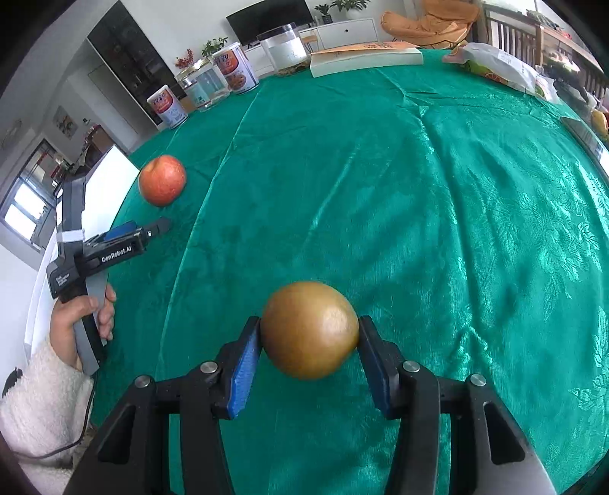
- the pear located at (310, 329) camera depth: 9.0 cm
- the point at (111, 313) camera depth: 20.0 cm
- the point at (198, 310) camera depth: 17.4 cm
- the point at (297, 344) camera depth: 9.0 cm
